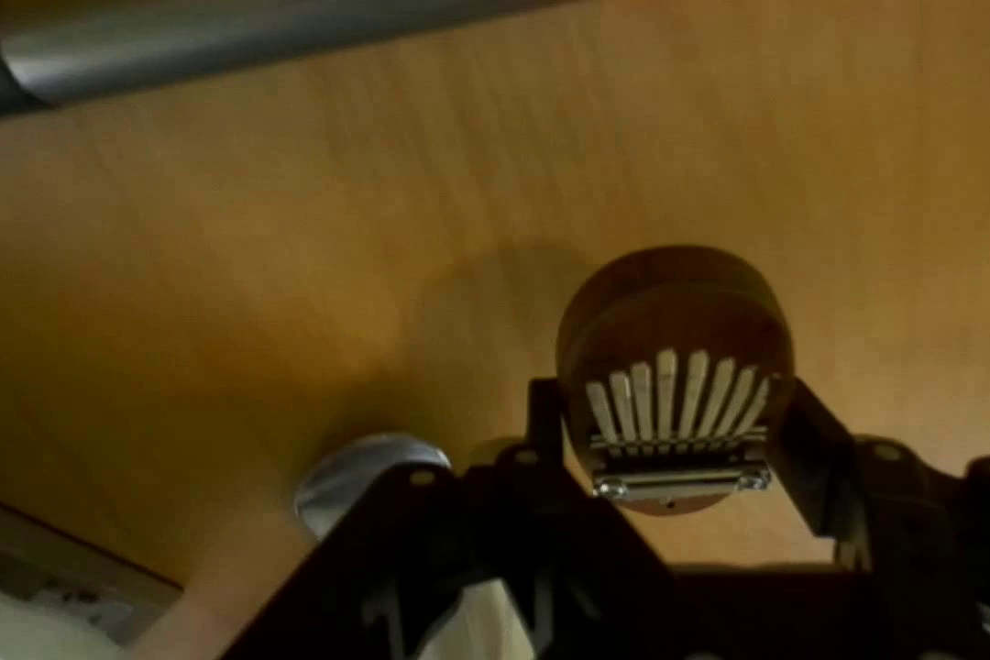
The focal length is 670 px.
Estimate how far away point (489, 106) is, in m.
0.15
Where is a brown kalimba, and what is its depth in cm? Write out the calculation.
Pixel: (679, 315)
Endpoints: (561, 397), (794, 360)
Apparent size = sqrt((794 - 561)^2 + (397 - 360)^2) = 236 px
True size: about 4.8 cm
Distance from the camera = focal length * true size / apparent size = 670 * 4.8 / 236 = 13.6 cm
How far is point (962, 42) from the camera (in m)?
0.16
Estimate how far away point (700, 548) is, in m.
0.24
